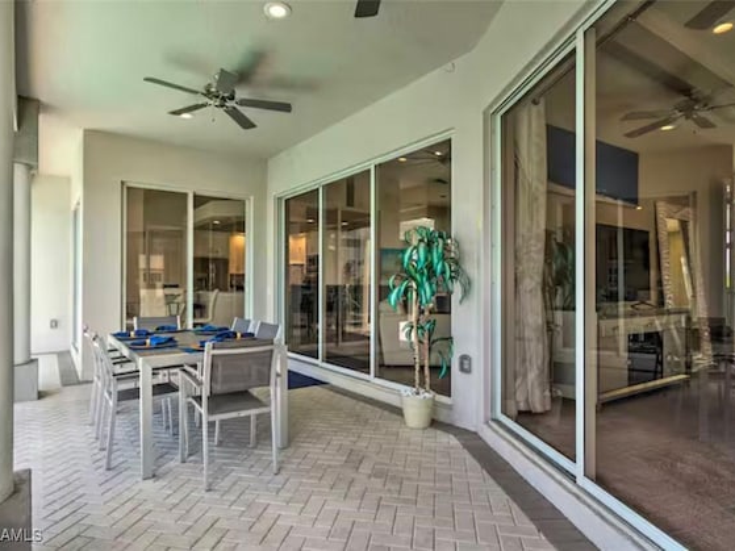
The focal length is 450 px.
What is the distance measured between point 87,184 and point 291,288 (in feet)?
9.78

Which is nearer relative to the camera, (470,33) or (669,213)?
(470,33)

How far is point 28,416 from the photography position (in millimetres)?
4185

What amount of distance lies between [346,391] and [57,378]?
380 cm

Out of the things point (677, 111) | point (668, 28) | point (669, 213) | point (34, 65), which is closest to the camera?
point (668, 28)

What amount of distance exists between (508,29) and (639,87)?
66.4 inches

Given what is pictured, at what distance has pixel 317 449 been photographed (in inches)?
131

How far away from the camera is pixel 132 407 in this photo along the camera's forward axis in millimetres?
3862

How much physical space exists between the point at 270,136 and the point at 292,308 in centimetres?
253

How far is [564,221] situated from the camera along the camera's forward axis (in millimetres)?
3035

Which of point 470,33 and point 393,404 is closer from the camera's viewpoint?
point 470,33

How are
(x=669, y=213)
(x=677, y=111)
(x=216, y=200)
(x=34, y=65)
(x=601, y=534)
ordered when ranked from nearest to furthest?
(x=601, y=534) → (x=34, y=65) → (x=677, y=111) → (x=669, y=213) → (x=216, y=200)

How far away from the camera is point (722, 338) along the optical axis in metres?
5.10

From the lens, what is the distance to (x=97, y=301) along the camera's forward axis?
19.0 ft

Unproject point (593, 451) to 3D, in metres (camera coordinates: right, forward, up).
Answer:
(1.22, 2.39, -0.95)

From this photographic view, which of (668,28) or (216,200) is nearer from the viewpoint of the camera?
(668,28)

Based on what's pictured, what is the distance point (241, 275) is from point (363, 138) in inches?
127

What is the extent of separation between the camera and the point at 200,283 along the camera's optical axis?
6773 millimetres

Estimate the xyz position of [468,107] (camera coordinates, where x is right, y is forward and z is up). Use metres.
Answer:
(0.86, 3.76, 1.42)

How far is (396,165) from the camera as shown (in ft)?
16.2

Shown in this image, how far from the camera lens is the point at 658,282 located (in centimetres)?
550

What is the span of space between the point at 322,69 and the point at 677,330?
486 cm

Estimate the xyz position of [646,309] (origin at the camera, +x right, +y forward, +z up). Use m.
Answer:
(3.20, 5.08, -0.39)
